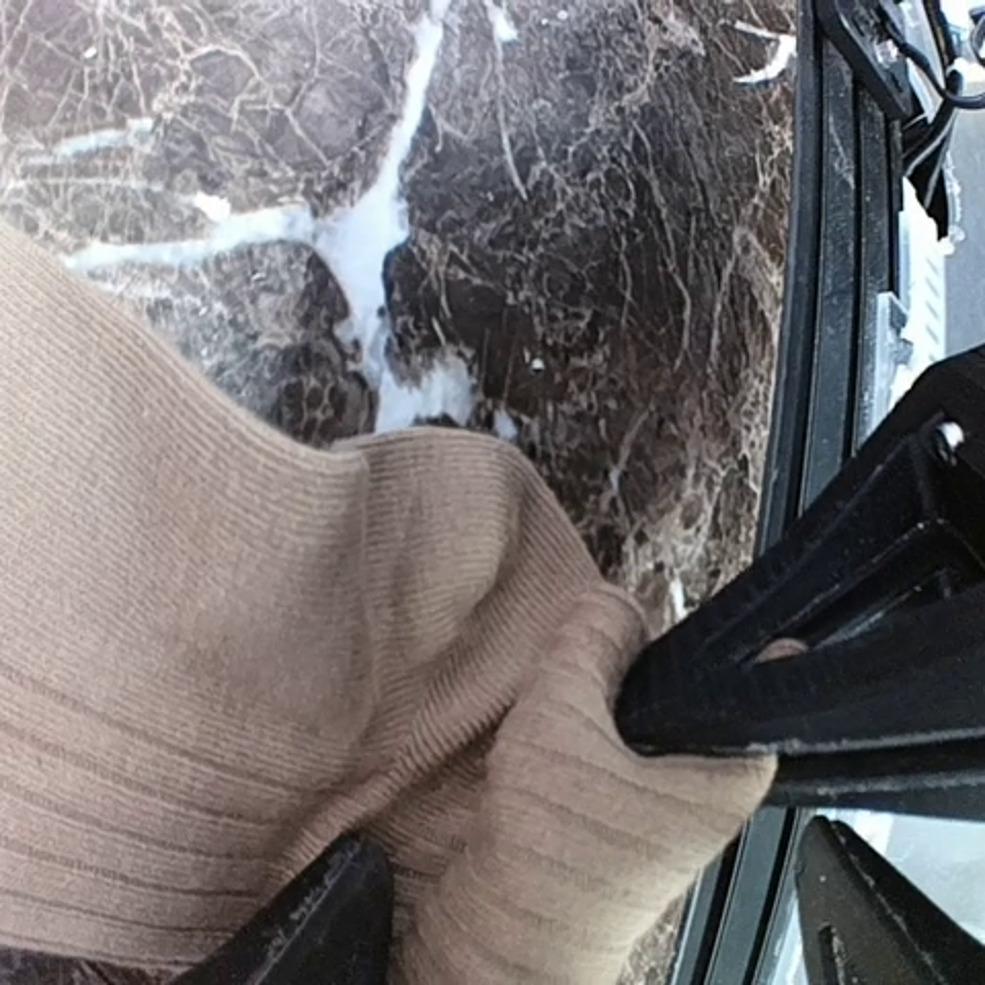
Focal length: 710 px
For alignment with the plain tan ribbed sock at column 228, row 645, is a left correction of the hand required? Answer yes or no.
yes

